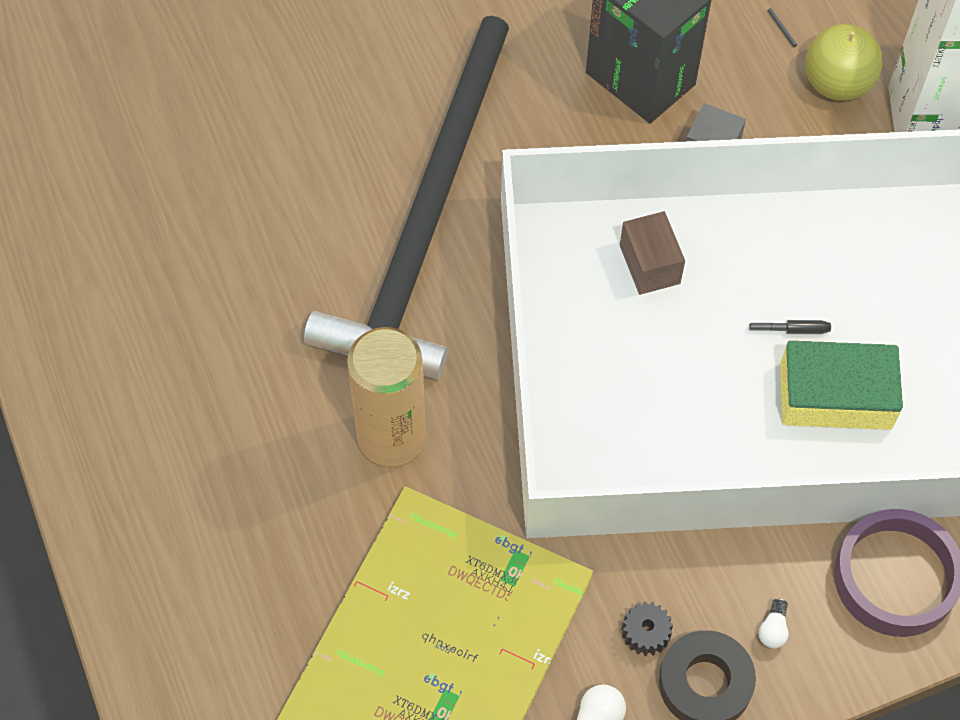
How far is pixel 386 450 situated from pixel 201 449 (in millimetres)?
149

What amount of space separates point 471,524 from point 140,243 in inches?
14.54

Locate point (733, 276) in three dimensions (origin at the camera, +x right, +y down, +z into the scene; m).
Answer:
(0.205, -0.068, 1.452)

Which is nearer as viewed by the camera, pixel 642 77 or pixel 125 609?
pixel 125 609

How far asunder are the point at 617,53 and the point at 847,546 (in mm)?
452

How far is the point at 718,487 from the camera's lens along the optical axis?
1.288 meters

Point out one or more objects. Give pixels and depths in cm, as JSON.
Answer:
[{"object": "hammer", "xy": [423, 210], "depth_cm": 145.3}]

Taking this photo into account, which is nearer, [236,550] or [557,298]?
[236,550]

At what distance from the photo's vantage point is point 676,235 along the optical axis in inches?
57.88

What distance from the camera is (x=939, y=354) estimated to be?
55.93 inches

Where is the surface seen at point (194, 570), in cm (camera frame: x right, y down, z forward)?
(-21.2, 15.7, 133.6)

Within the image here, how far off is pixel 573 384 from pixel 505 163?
18.2 cm

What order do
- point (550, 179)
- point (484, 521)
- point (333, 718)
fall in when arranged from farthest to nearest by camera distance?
1. point (550, 179)
2. point (484, 521)
3. point (333, 718)

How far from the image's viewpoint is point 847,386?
136.4 centimetres

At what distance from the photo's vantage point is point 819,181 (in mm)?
1479

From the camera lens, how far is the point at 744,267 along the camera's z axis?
4.778 feet

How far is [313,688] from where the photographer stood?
128.3 centimetres

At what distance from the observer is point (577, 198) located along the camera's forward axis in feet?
4.858
